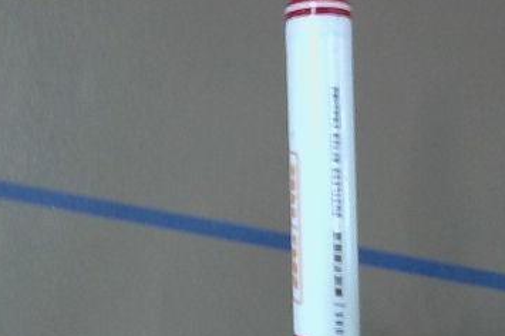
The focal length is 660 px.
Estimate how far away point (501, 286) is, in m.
0.337
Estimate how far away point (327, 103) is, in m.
0.137
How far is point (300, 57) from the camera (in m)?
0.138
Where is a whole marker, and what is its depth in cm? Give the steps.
Pixel: (317, 13)
Endpoints: (290, 225), (356, 223)
Apparent size = √((356 - 290)² + (225 - 223)²) = 66 px
Actual size ≈ 1.4 cm
Depth = focal length · actual size / apparent size = 660 · 1.4 / 66 = 14.0 cm
